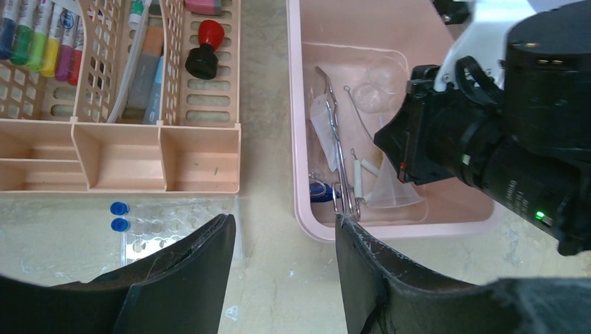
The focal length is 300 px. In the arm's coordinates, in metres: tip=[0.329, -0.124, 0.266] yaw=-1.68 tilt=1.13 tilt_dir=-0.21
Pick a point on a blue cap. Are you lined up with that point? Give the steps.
Blue cap: pixel (120, 209)
Going straight down, the gripper lands at: (255, 243)
Gap right in the image: about -0.137 m
Gap up in the image: about 0.027 m
Image right, in the arm's axes = (cos(yaw), sin(yaw)) = (cos(-1.68), sin(-1.68)) = (-0.109, -0.994)
Image up, in the arm's axes = (-sin(yaw), cos(yaw)) = (0.994, -0.109)
Move = gap right * image right + gap up * image up = -0.137 * (-0.109, -0.994) + 0.027 * (0.994, -0.109) = (0.042, 0.133) m
Target = tip + move = (0.329, -0.124) + (0.042, 0.133) = (0.371, 0.009) m
Length of the move = sqrt(0.042^2 + 0.133^2) = 0.139 m
Lined up (within 0.02 m)? 0.139 >= 0.02, so no
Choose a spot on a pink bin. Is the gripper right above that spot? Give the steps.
Pink bin: pixel (346, 31)
Going straight down, the gripper lands at: (255, 243)
Gap right in the image: about 0.106 m
Gap up in the image: about 0.277 m
Image right, in the arm's axes = (cos(yaw), sin(yaw)) = (cos(-1.68), sin(-1.68)) = (-0.109, -0.994)
Image up, in the arm's axes = (-sin(yaw), cos(yaw)) = (0.994, -0.109)
Move = gap right * image right + gap up * image up = 0.106 * (-0.109, -0.994) + 0.277 * (0.994, -0.109) = (0.264, -0.136) m
Target = tip + move = (0.329, -0.124) + (0.264, -0.136) = (0.593, -0.260) m
Length of the move = sqrt(0.264^2 + (-0.136)^2) = 0.297 m
Lined up (within 0.02 m)? 0.297 >= 0.02, so no
